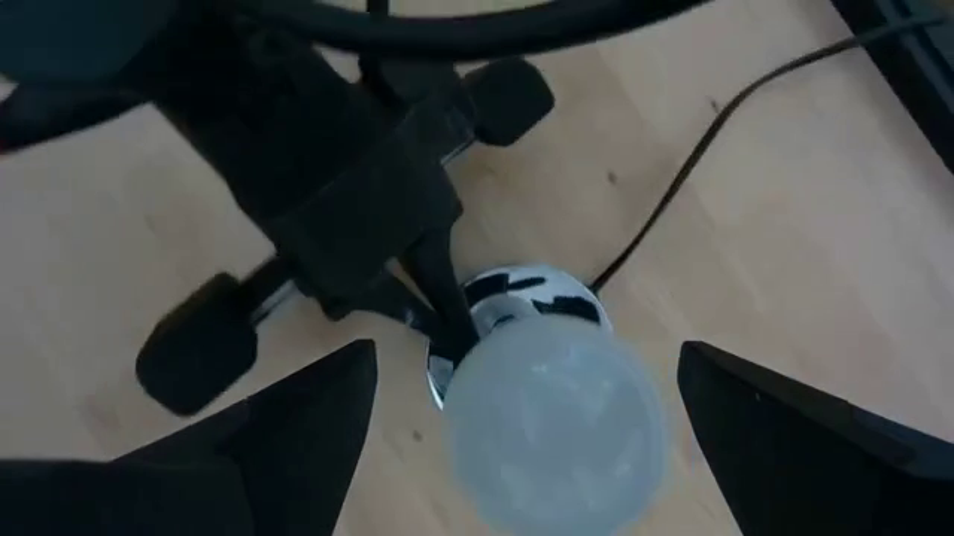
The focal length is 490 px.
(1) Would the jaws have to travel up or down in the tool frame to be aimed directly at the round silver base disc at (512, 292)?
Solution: down
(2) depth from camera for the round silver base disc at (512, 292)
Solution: 9.9 inches
